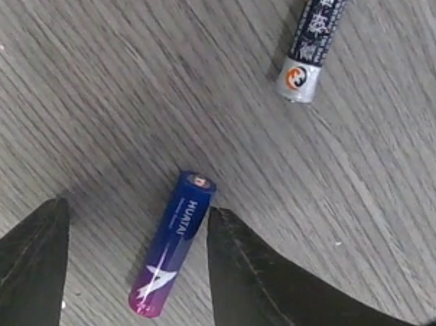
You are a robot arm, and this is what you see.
[request] For this photo, is the purple battery located at [172, 264] or the black battery located at [328, 6] closer to the camera?
[reply] the black battery
[request] Grasp planning: width of the purple battery located at [172, 264] in m?
[reply] around 0.010 m
